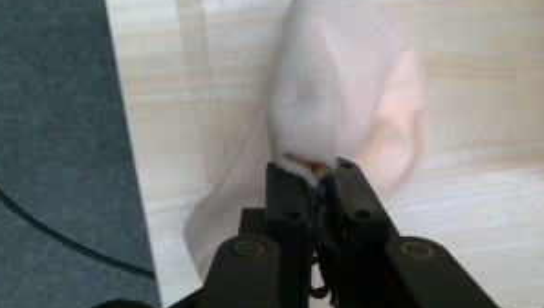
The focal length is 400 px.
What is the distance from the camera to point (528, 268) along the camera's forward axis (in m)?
0.170

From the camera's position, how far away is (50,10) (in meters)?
0.739

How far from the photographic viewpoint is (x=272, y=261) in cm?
7.0

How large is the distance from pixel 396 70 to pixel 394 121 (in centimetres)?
1.9

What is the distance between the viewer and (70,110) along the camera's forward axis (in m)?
0.765

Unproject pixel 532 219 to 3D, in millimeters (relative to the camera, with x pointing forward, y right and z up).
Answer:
(167, 111, -28)

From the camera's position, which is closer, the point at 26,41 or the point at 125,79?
the point at 125,79

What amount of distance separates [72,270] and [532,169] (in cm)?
86.1

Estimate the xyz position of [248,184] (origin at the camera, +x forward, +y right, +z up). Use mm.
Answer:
(151, -9, -12)

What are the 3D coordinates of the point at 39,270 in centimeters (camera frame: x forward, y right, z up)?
(80.7, -47.9, -24.0)

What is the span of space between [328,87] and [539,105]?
0.331 ft

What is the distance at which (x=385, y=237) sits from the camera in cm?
8.0

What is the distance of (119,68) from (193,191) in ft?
0.181

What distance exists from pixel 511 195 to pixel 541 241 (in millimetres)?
26

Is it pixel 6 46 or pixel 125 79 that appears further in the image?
pixel 6 46

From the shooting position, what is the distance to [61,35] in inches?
29.35

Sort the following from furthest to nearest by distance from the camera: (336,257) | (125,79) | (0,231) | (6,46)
(0,231) → (6,46) → (125,79) → (336,257)

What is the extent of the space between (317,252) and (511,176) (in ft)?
0.382

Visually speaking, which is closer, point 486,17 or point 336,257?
point 336,257

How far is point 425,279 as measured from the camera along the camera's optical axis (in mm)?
66

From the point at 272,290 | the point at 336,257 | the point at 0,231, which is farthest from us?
the point at 0,231

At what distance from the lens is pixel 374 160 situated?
0.154 metres

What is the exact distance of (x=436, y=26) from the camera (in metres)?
0.155
